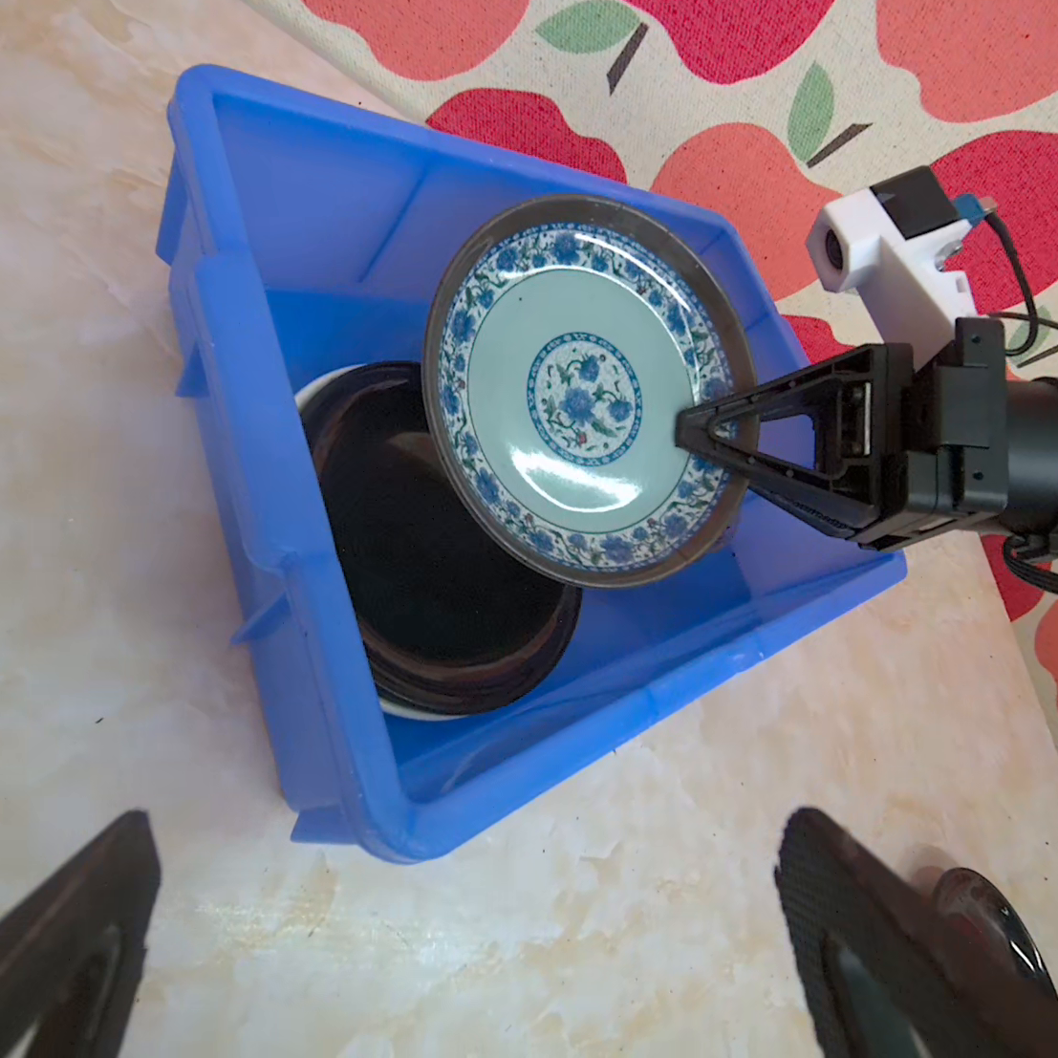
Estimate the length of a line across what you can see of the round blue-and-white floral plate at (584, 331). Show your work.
Physical size ≈ 15.3 cm
Opposite edges: (571, 581), (602, 200)
Size in the image = √((602 − 571)² + (581 − 200)²) = 382 px
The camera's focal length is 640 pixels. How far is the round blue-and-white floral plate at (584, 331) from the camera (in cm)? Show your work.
Depth = focal length × physical size ÷ size in the image = 640 × 15.3 ÷ 382 = 25.6 cm
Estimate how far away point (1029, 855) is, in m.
0.513
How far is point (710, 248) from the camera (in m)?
0.442
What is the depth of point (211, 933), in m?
0.205
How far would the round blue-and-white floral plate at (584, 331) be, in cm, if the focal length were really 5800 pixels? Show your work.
Depth = focal length × physical size ÷ size in the image = 5800 × 15.3 ÷ 382 = 232.3 cm
